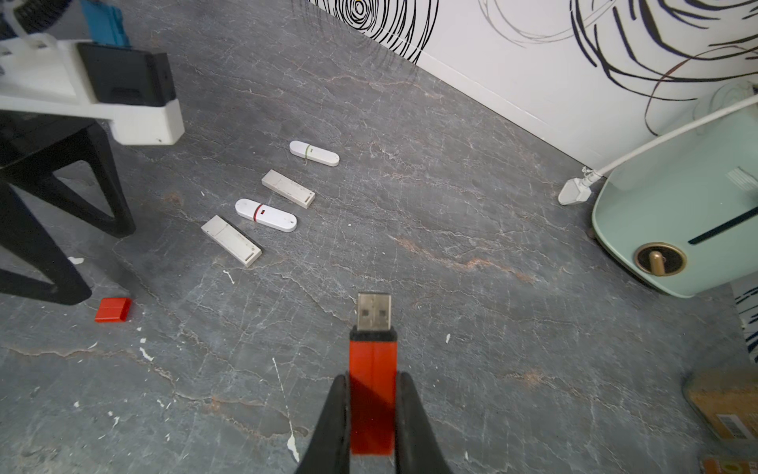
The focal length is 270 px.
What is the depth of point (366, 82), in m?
0.422
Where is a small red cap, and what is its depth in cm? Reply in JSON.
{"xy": [114, 307], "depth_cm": 20.2}
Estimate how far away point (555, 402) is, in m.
0.243
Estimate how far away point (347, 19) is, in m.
0.534
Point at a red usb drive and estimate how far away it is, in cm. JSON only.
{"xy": [372, 334], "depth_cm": 9.2}
